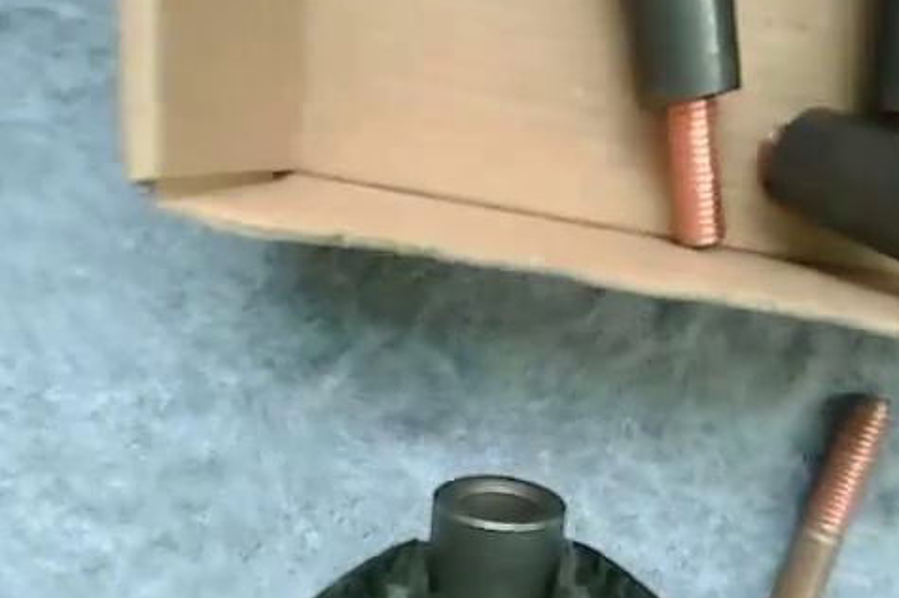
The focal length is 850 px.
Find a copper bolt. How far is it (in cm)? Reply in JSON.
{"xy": [689, 120], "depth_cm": 14.3}
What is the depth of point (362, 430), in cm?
18.0
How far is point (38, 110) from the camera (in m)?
0.163
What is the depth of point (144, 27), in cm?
10.7
